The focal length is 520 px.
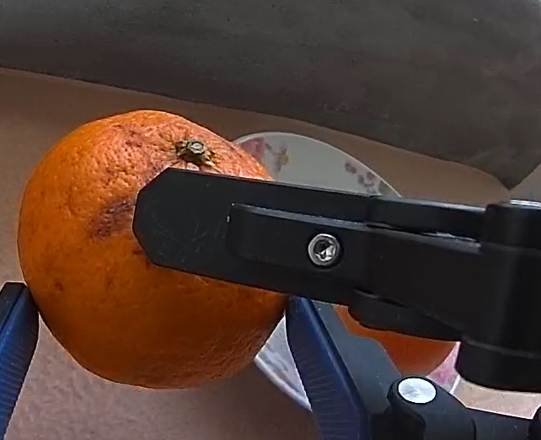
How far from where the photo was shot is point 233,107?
317 mm

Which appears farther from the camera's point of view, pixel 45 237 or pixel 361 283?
pixel 45 237

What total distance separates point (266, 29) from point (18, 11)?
0.128m

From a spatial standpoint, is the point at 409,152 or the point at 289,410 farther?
the point at 409,152

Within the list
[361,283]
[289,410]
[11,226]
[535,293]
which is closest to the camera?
[535,293]

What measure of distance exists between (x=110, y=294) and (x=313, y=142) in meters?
0.236

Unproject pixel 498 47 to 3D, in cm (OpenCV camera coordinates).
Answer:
(18.0, -12.3, 35.5)

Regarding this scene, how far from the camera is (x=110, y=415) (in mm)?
183

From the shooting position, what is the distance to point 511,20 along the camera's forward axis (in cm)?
33.7

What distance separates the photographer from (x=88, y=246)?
101 millimetres

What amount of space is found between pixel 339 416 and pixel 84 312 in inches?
2.18

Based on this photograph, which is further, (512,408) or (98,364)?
(512,408)

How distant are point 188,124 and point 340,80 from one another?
222mm

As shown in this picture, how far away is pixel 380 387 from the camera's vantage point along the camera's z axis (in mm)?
87

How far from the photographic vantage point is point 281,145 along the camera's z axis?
0.305m

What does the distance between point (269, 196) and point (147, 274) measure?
0.032m

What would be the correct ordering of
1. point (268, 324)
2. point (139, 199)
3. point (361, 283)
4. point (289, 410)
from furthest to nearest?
point (289, 410), point (268, 324), point (139, 199), point (361, 283)

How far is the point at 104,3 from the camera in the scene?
0.705 ft

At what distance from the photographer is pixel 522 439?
0.076 m

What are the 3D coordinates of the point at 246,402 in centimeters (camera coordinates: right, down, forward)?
(-0.8, 8.1, 22.0)

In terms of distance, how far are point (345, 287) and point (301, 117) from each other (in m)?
0.287

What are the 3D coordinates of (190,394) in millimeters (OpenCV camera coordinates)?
(-31, 74, 208)

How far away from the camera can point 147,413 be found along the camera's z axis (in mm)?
192
